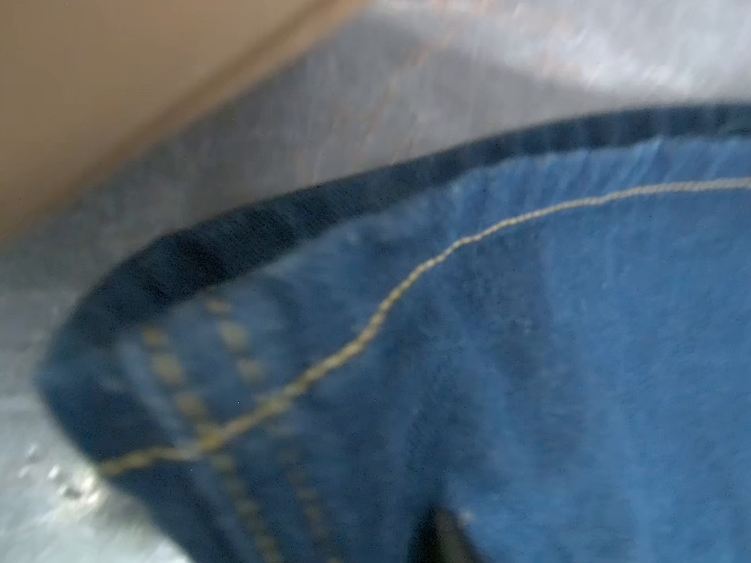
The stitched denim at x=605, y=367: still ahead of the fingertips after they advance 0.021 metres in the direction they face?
yes
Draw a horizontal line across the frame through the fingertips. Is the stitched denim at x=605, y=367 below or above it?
above
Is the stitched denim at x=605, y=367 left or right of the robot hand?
right
